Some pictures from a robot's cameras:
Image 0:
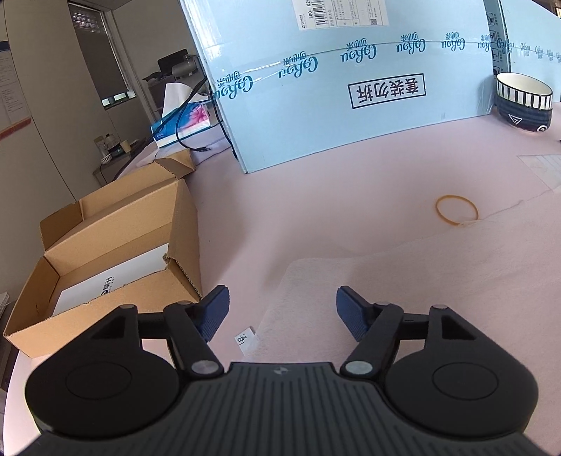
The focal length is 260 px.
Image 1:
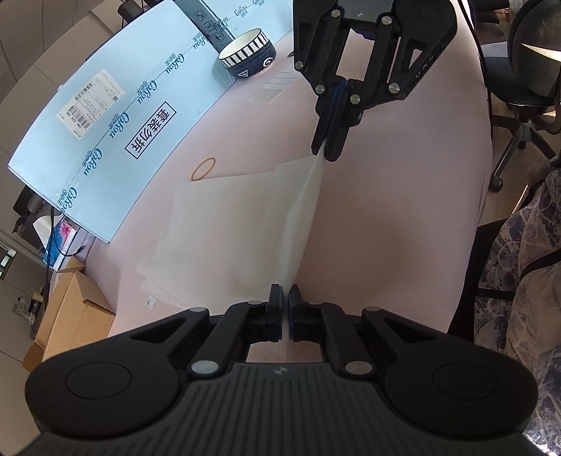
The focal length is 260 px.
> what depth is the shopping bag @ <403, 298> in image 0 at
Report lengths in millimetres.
About 158 mm.
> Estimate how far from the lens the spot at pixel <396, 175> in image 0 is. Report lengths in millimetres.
About 270 mm.
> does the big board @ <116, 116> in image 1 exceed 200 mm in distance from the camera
Yes.
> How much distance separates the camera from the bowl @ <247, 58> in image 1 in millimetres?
About 446 mm.
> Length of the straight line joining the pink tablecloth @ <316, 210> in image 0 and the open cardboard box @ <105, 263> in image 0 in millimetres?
About 282 mm.
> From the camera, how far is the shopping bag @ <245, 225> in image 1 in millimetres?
About 237 mm.
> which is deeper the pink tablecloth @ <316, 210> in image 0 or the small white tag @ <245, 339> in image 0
The pink tablecloth.
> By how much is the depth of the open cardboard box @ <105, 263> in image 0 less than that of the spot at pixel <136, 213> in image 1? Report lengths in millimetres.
138 mm.
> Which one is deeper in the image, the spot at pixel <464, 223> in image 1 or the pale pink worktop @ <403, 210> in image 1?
The pale pink worktop @ <403, 210> in image 1.
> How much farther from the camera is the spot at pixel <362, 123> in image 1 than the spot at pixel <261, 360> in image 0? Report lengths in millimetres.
82 mm.
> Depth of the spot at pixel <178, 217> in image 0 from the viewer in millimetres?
About 235 mm.
